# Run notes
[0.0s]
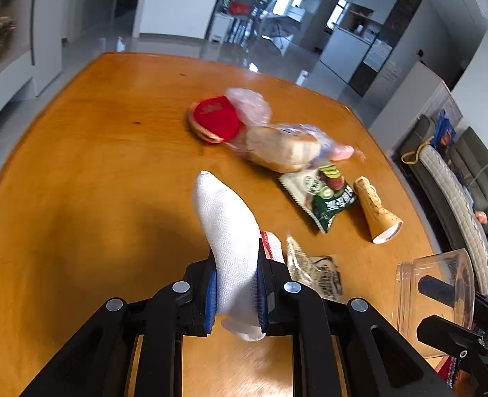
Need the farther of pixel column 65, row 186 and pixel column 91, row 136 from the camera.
Pixel column 91, row 136

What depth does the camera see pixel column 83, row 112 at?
228mm

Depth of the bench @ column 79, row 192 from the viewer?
168mm

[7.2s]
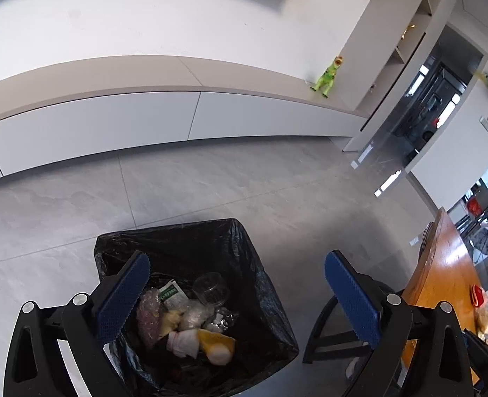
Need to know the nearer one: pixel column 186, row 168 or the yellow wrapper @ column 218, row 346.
The yellow wrapper @ column 218, row 346

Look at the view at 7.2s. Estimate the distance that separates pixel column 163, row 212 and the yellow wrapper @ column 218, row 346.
446mm

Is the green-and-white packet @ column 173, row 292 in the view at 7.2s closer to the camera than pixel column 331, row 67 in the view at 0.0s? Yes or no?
Yes

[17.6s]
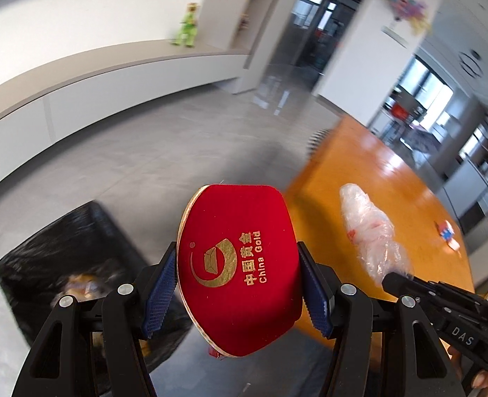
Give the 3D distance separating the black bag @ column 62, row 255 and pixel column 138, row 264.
218mm

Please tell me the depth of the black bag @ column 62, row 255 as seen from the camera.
352mm

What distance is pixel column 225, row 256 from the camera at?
90mm

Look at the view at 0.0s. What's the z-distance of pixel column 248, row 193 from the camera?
240mm

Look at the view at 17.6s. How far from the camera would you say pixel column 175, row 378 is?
384mm

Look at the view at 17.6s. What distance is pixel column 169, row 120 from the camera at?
1014mm

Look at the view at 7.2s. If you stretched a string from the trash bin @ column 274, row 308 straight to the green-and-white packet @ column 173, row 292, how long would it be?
270mm

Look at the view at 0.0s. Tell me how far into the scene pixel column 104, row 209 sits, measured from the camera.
170mm

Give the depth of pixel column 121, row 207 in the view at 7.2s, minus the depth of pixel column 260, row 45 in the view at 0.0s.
-2091mm

